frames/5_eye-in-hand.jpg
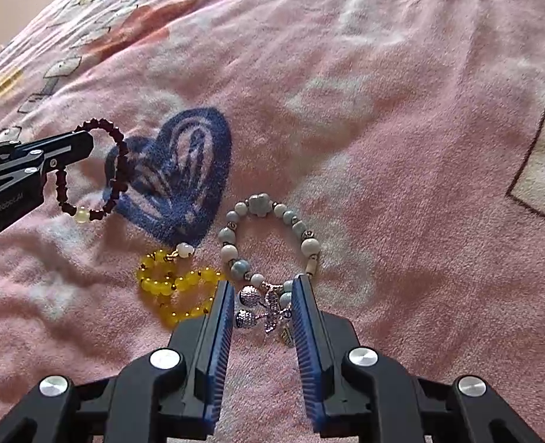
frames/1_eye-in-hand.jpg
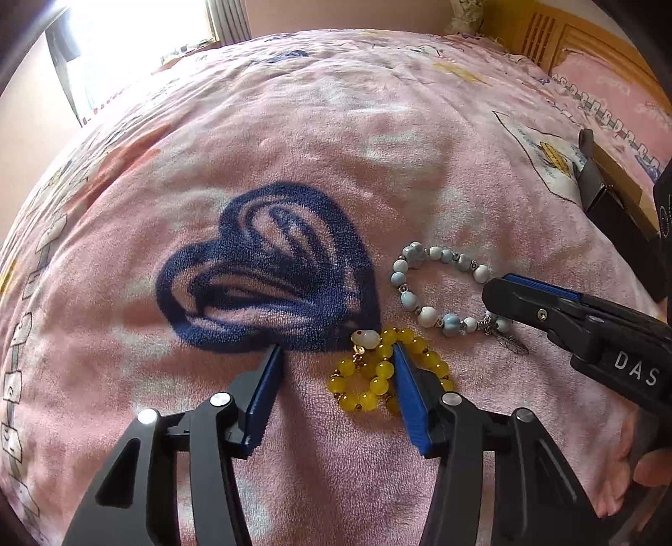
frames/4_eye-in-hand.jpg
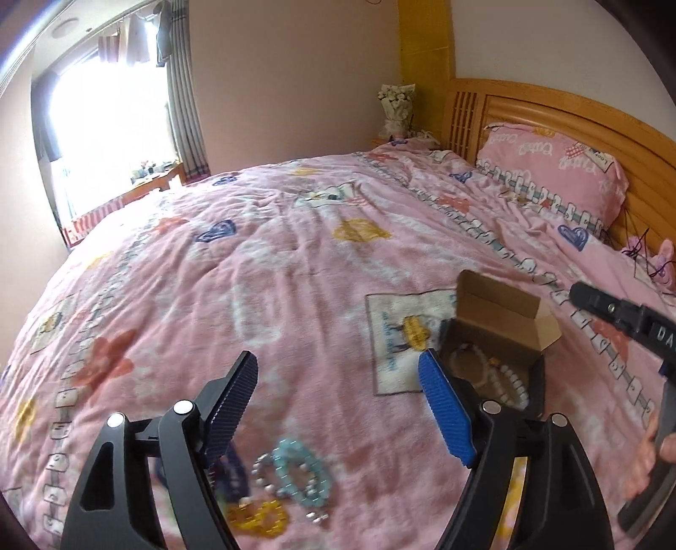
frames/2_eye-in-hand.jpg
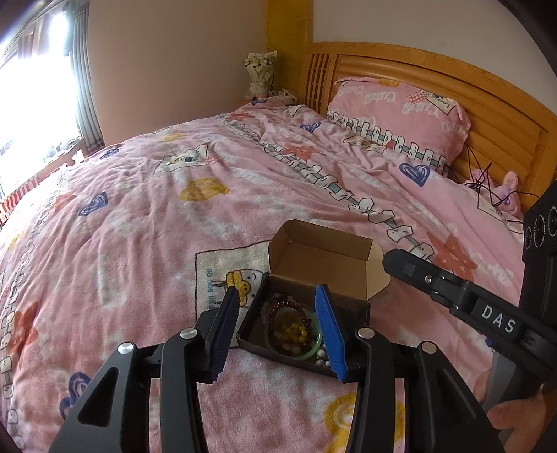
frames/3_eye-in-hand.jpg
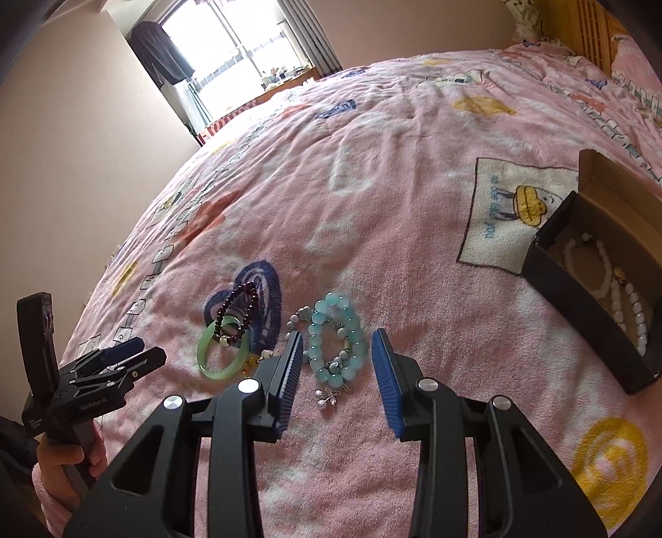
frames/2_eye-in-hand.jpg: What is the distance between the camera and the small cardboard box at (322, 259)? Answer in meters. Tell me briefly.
Roughly 0.346 metres.
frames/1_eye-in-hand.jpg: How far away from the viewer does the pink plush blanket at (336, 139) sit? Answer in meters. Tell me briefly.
Looks like 0.171 metres.
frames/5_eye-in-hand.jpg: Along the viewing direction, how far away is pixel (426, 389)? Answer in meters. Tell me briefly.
I'd say 0.071 metres.
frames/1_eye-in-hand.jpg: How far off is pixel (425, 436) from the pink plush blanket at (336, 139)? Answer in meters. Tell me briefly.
About 0.190 metres.
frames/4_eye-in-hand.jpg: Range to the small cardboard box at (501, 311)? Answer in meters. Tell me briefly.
About 0.354 metres.
